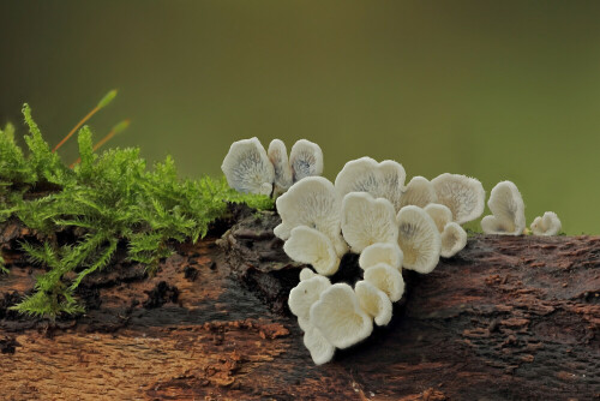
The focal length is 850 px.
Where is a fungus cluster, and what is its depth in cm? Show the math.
Pixel: (366, 229)
Endpoints: (232, 186), (556, 232)
Span in pixels = sqrt((556 - 232)**2 + (232 - 186)**2) = 327 px
Actual span ~ 4.3 cm
Distance = focal length * actual span / span in pixels = 850 * 4.3 / 327 = 11.2 cm
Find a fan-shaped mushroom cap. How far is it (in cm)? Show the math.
Pixel: (311, 210)
Endpoints: (283, 193), (346, 246)
Span in pixels = sqrt((346 - 283)**2 + (246 - 193)**2) = 82 px
Actual span ~ 1.1 cm
Distance = focal length * actual span / span in pixels = 850 * 1.1 / 82 = 11.4 cm
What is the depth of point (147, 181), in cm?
12.7
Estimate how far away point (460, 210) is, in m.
0.12
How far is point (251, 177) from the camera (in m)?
0.13
